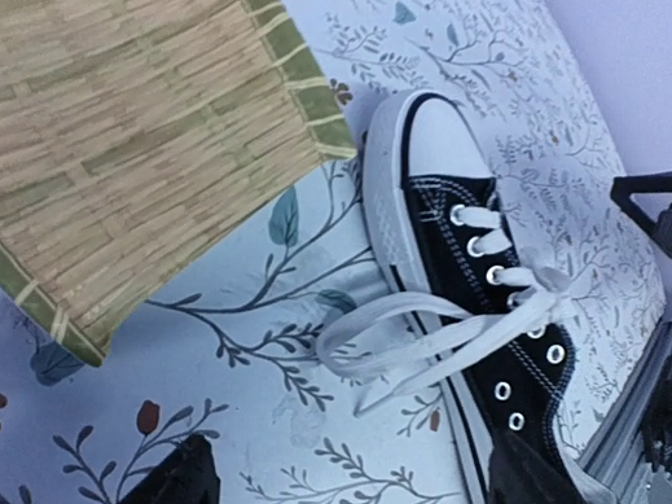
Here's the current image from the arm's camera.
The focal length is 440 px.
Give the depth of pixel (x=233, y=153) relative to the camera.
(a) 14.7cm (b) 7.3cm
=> a
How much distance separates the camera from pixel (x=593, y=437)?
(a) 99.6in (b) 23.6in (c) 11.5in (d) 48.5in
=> c
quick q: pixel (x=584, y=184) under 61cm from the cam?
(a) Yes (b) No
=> a
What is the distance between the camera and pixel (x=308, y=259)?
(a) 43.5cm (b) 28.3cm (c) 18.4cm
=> c
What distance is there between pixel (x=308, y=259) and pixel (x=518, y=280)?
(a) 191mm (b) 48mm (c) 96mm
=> c
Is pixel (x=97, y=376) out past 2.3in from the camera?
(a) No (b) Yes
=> b
